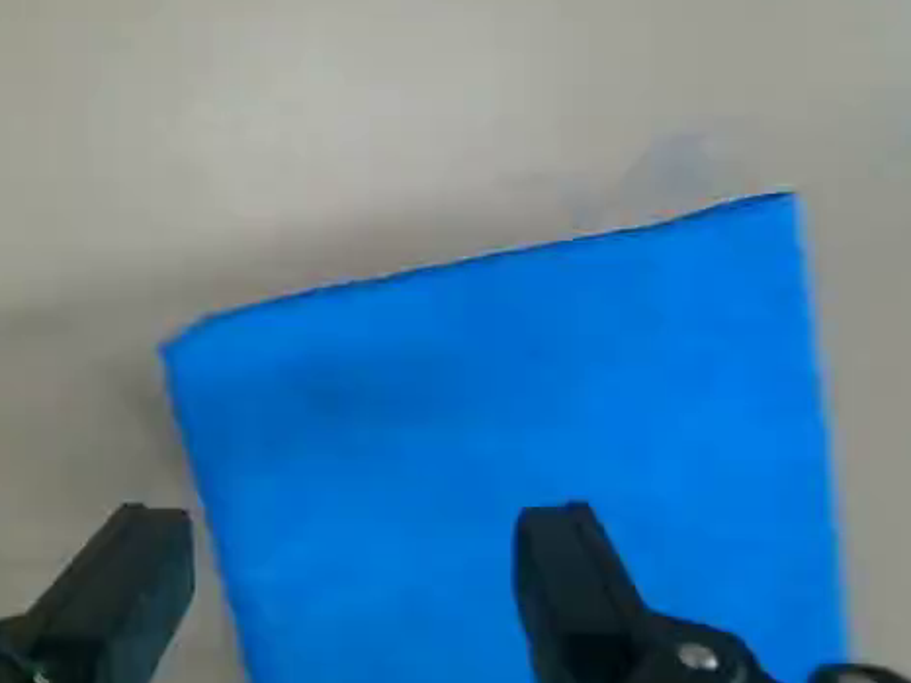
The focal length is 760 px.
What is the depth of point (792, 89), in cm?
44.1
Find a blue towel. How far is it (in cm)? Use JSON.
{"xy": [376, 427], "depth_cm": 44.2}
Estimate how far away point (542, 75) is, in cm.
42.6
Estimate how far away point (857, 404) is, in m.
0.47
